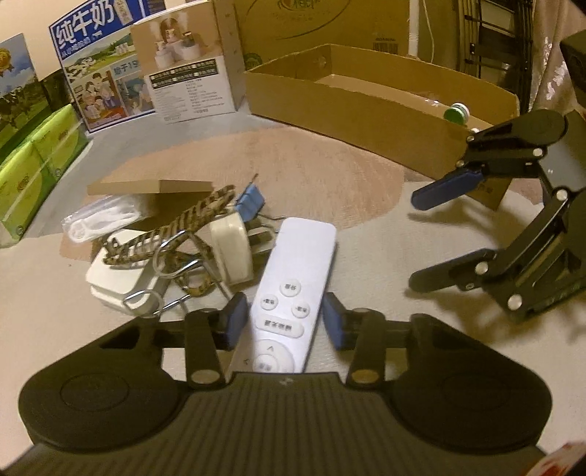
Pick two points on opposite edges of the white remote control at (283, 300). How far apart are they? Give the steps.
True size ≈ 3.7 cm
Opposite edges: (256, 292), (318, 310)
Size in pixels = √((318 − 256)² + (310 − 292)²) = 65 px
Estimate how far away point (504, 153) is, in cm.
13.0
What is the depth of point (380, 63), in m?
0.371
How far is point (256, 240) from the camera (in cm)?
17.8
